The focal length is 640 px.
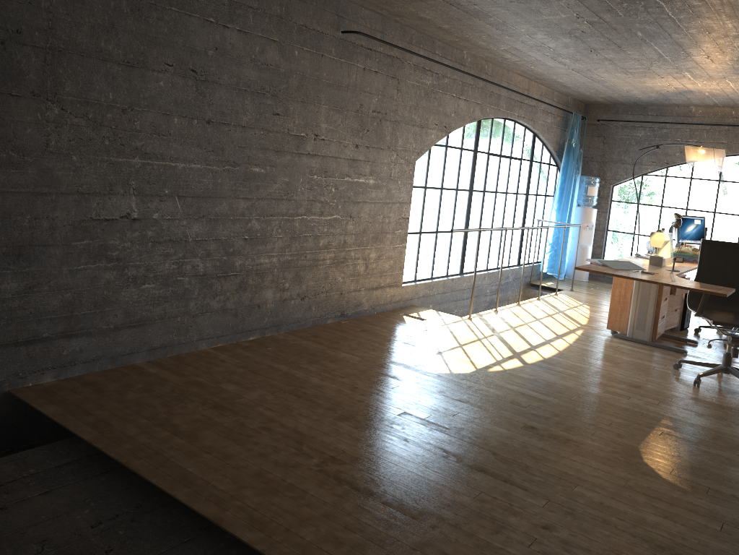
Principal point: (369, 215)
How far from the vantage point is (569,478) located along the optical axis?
112 inches

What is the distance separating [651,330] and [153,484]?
14.8 ft

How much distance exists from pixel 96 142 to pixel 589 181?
7147 millimetres

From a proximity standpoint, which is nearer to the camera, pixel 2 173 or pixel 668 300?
pixel 2 173

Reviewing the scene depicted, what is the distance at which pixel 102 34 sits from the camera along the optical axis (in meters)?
3.33

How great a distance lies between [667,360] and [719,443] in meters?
1.72

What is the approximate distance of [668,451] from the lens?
328 cm

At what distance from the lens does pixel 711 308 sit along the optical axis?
484cm

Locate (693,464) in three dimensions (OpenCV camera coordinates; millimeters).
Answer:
(1602, 1230, 3153)

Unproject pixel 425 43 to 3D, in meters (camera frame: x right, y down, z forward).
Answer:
(0.50, -1.55, 5.74)

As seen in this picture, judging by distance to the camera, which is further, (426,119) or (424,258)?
(424,258)

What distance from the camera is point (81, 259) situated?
3395 millimetres

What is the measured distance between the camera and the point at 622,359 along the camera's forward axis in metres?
4.99

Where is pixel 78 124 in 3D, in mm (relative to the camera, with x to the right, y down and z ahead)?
(-1503, -468, 3288)

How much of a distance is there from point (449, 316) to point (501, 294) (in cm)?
215

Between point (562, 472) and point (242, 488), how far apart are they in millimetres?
1450

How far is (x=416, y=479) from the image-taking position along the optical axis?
270 centimetres

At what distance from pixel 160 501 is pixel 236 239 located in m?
2.02

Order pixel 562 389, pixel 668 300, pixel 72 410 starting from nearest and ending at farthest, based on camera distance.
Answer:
pixel 72 410, pixel 562 389, pixel 668 300

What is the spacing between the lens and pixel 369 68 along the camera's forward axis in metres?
5.15

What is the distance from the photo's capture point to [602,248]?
359 inches

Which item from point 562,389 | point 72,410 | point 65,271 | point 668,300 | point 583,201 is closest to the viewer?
point 72,410
